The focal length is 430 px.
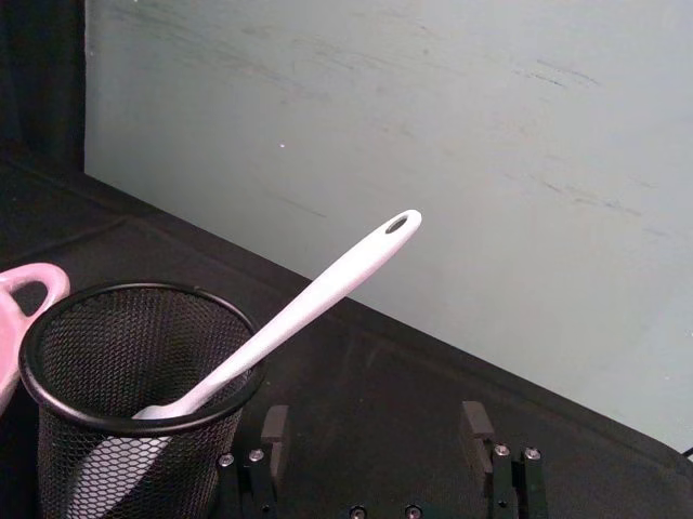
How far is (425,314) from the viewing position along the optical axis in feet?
2.540

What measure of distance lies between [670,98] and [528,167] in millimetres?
185

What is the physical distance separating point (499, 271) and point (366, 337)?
392mm

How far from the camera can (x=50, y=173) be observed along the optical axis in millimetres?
466

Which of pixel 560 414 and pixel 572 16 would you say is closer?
pixel 560 414

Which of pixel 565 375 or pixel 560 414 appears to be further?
pixel 565 375

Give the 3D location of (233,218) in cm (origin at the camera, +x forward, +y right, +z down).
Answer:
(82.4, -21.7, -8.0)

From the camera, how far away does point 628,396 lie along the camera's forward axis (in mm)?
717

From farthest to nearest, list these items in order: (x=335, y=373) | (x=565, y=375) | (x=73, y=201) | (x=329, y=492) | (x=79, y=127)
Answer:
1. (x=79, y=127)
2. (x=565, y=375)
3. (x=73, y=201)
4. (x=335, y=373)
5. (x=329, y=492)

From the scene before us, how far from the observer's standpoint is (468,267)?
0.717m

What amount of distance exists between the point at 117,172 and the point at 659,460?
3.164 ft

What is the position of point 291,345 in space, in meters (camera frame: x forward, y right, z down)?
(0.360, -0.046, 0.072)

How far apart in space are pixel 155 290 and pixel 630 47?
2.092ft

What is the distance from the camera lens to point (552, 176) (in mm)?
628

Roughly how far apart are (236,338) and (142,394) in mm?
66

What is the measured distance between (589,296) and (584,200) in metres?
0.159

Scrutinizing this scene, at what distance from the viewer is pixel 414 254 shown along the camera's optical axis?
73.7 cm

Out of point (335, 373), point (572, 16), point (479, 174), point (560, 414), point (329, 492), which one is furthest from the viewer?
point (479, 174)

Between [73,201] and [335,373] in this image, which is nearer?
[335,373]

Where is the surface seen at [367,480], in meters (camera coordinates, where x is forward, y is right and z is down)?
(0.278, 0.014, 0.145)

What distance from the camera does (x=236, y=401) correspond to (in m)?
0.159

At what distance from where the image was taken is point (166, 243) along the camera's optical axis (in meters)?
0.420

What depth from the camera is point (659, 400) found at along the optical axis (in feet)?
2.311
